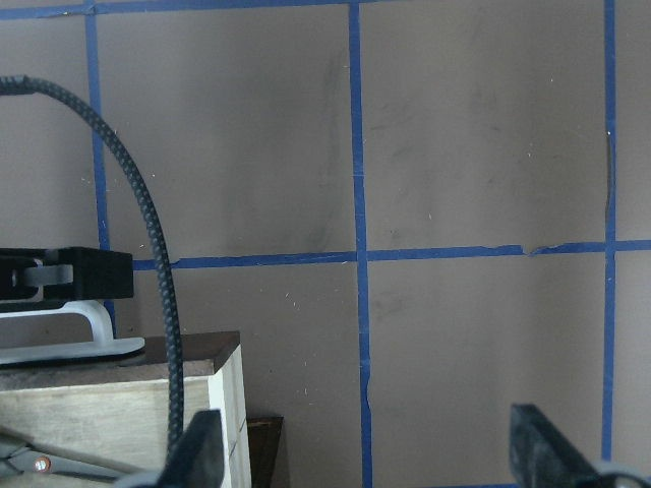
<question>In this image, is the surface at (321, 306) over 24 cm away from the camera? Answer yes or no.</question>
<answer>yes</answer>
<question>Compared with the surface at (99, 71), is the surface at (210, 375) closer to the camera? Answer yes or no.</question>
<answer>yes</answer>
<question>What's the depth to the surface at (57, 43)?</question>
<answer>43.2 cm</answer>
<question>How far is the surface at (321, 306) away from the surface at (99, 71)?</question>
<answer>30.1 cm</answer>
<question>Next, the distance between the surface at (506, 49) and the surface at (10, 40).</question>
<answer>45.6 cm</answer>
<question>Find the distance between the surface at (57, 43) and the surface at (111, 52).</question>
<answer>5.0 cm</answer>
